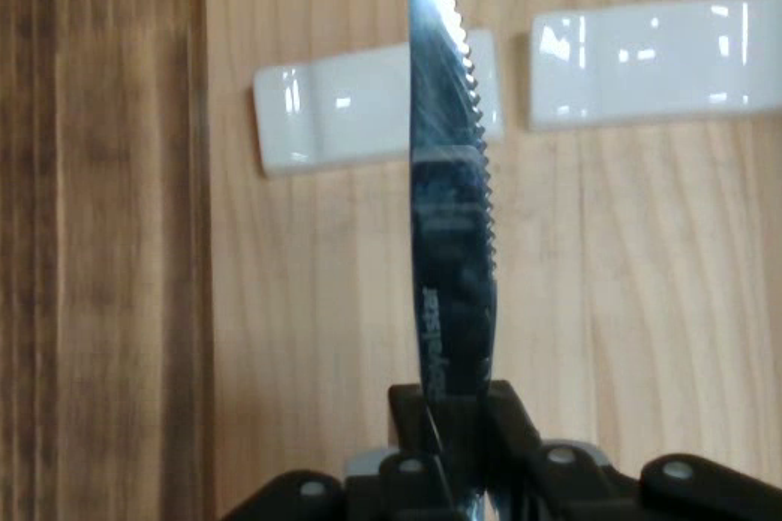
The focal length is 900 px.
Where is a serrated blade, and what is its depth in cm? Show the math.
Position in the image: (453, 268)
Edge pixels: (411, 185), (487, 181)
Apparent size = sqrt((487 - 411)**2 + (185 - 181)**2) = 76 px
Real size ~ 1.4 cm
Depth = focal length * real size / apparent size = 900 * 1.4 / 76 = 16.6 cm
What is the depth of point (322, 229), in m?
0.39
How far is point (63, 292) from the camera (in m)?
0.30
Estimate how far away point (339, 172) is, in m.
0.39
